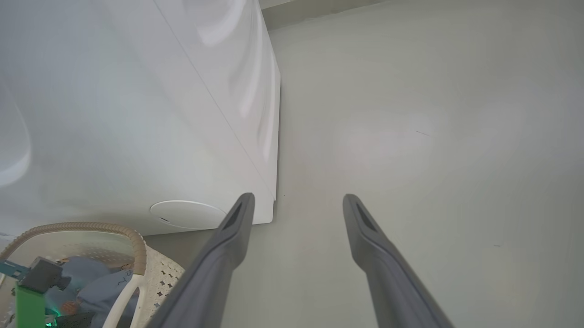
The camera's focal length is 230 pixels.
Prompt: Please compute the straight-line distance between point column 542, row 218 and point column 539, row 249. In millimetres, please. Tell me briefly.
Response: Approximately 44 mm.

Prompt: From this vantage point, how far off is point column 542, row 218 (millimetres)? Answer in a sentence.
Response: I'd say 299 mm.

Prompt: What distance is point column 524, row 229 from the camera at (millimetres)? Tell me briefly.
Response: Roughly 294 mm.

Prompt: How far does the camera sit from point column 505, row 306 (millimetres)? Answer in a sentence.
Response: The depth is 264 mm.

